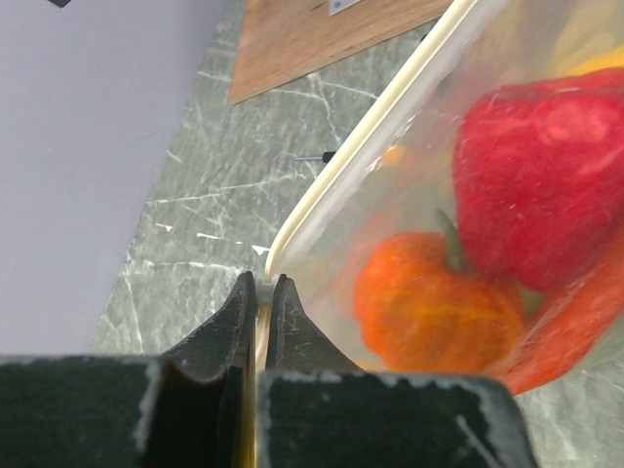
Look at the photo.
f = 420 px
> Let me know the depth of the surface at <44, 59>. Report lengths in mm. Tell me briefly.
About 535 mm from the camera.
> Which one is closer up, the surface at <86, 328> or the surface at <212, 359>? Tell me briefly.
The surface at <212, 359>.
> Are the camera and the surface at <11, 353> separated by more than 310 mm? Answer yes or no.
Yes
